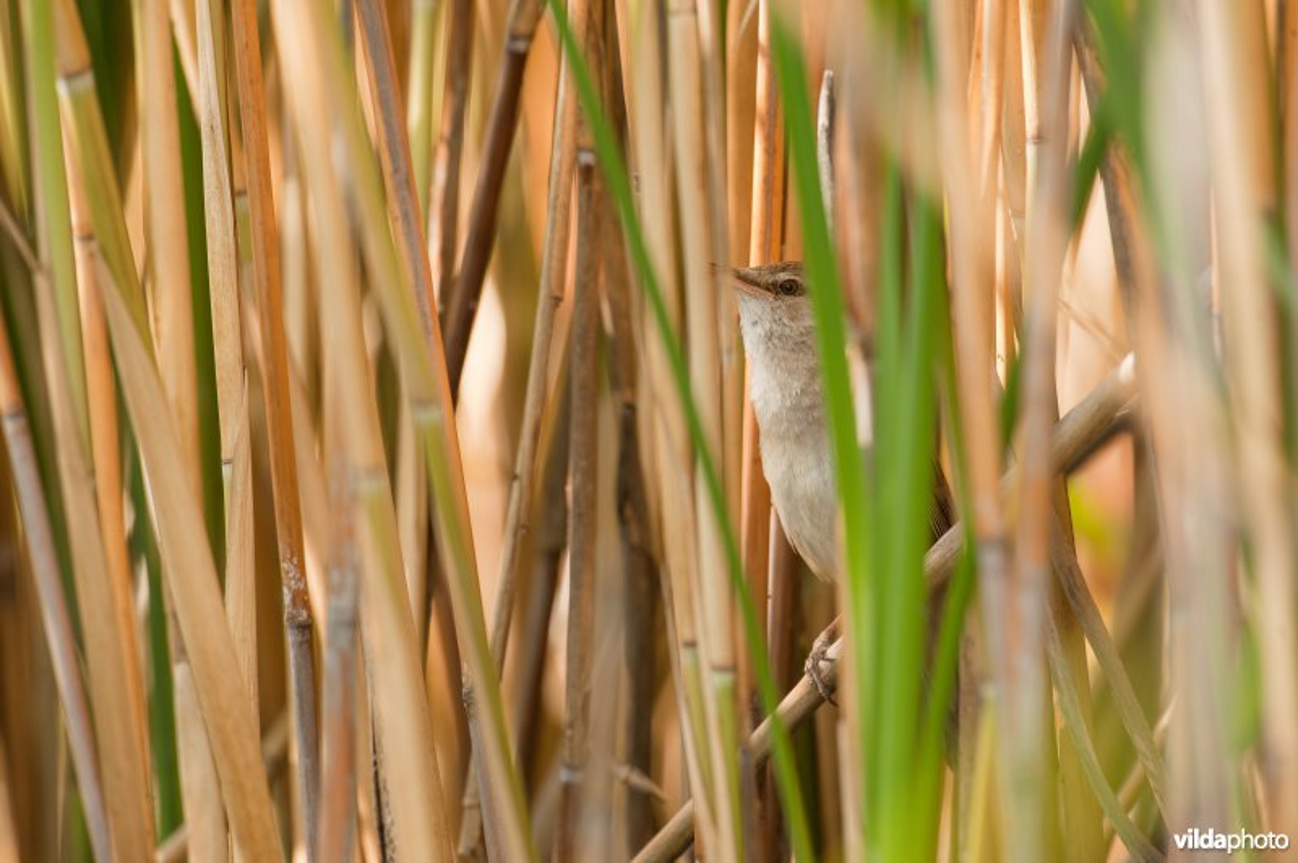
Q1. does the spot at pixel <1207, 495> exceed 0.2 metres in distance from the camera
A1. Yes.

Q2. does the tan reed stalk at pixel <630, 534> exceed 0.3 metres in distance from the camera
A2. Yes.

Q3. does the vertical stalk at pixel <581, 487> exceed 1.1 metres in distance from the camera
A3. No.

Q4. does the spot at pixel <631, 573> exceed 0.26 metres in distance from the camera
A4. Yes.

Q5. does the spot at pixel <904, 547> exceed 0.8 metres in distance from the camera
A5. No.

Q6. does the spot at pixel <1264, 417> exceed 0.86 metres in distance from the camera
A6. No.

